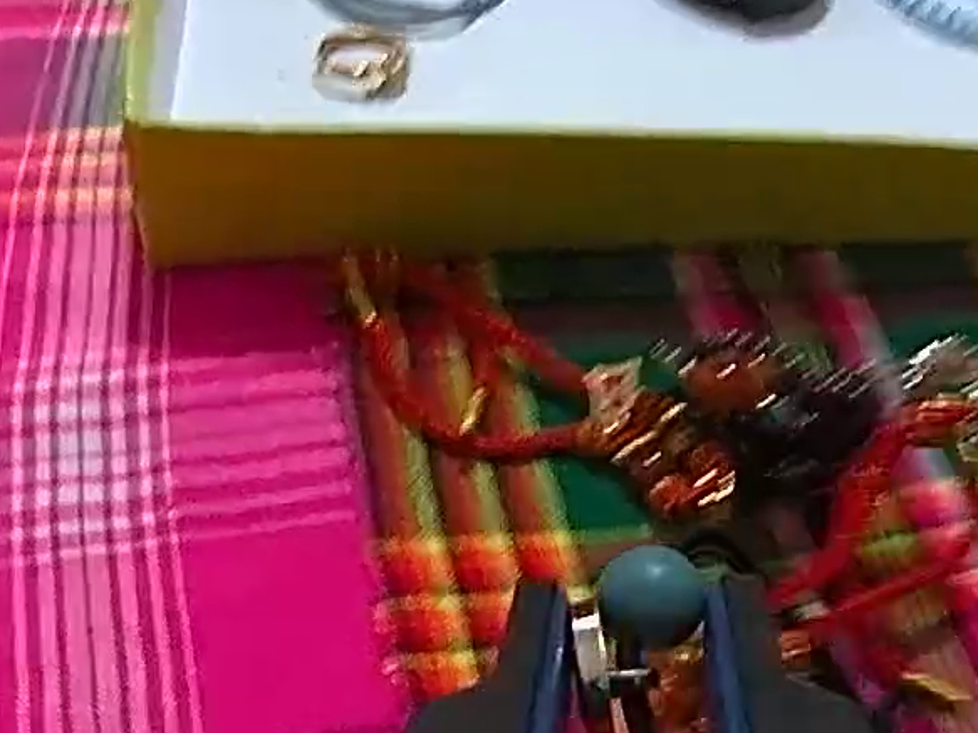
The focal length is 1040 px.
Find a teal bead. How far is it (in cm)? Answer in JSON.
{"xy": [651, 592], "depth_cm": 12.1}
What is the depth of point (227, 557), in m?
0.147
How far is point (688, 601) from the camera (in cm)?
11.6
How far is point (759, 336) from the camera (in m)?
0.203
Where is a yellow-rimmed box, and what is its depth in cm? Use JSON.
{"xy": [801, 153], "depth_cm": 19.3}
